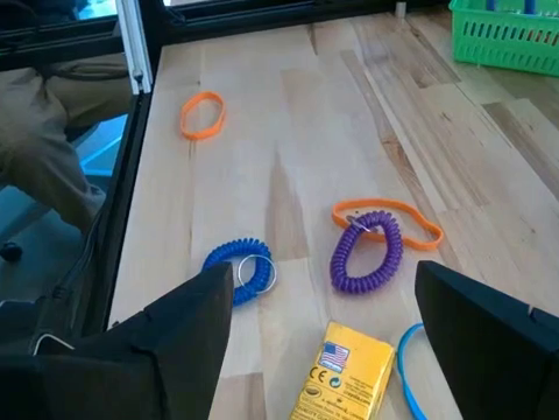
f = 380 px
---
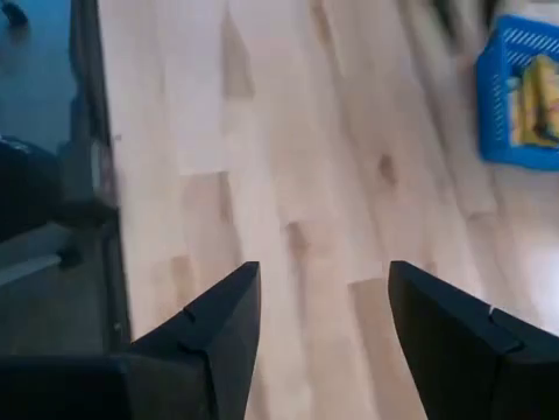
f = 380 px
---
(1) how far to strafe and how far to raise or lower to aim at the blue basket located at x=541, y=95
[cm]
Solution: 25.0 centimetres right, then 2.9 centimetres up
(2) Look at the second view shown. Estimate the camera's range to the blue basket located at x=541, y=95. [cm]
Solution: About 40.0 centimetres
